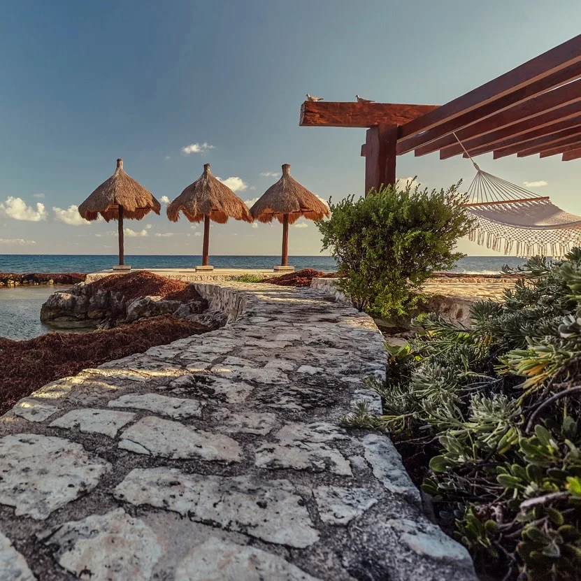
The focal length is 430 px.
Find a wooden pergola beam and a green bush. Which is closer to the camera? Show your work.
Wooden pergola beam: at (359, 113), depth ≈ 468.5 cm
Green bush: at (393, 244), depth ≈ 418.4 cm
Compare the depths: 418.4 < 468.5
Closer to the camera: green bush
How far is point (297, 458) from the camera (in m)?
1.929
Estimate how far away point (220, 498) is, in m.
1.759
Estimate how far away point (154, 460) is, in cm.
191.1
